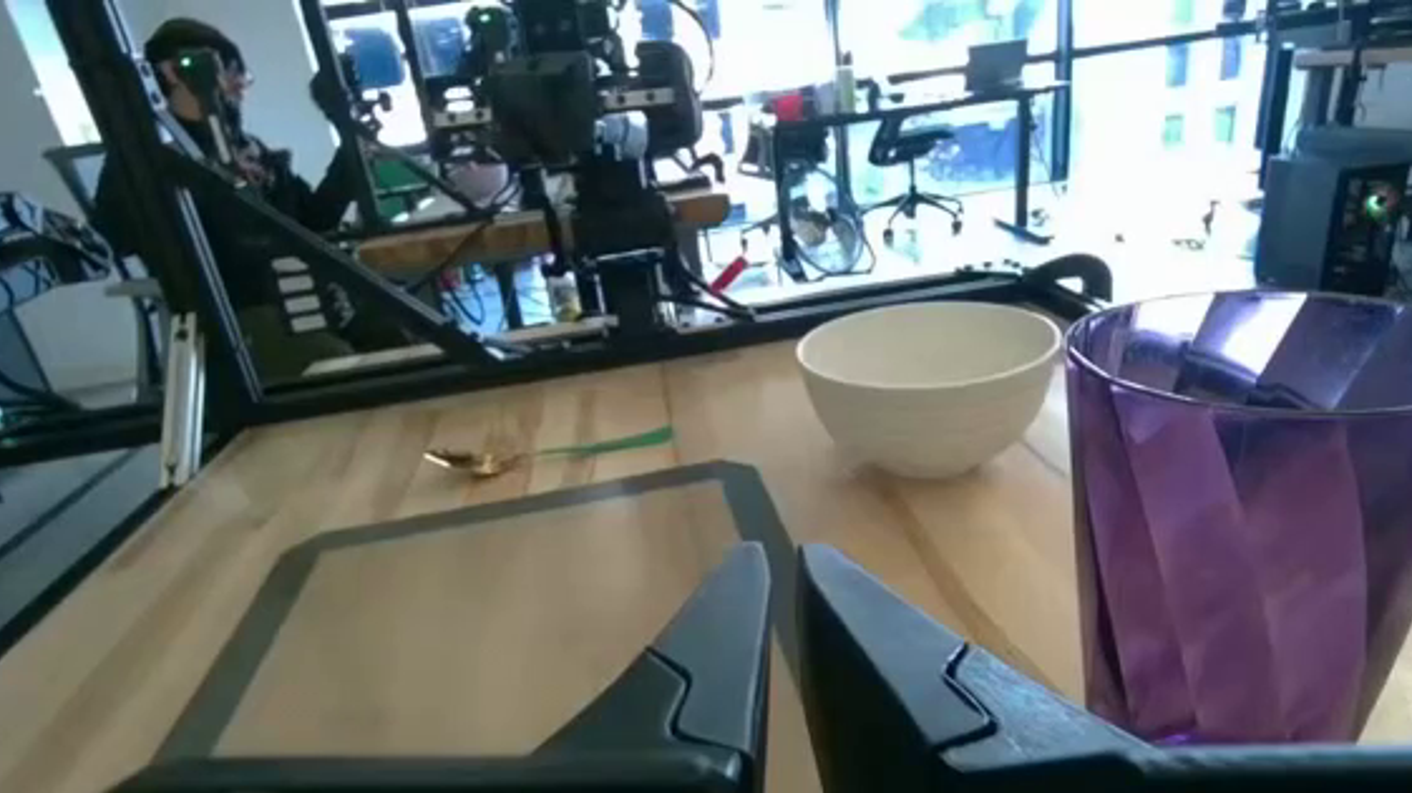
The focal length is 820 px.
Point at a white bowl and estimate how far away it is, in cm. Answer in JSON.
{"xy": [960, 391], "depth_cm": 42.8}
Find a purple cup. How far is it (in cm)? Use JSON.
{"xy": [1362, 431], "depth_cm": 15.6}
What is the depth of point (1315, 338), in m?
0.21
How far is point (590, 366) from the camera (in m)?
0.74
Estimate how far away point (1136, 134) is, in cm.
407.1
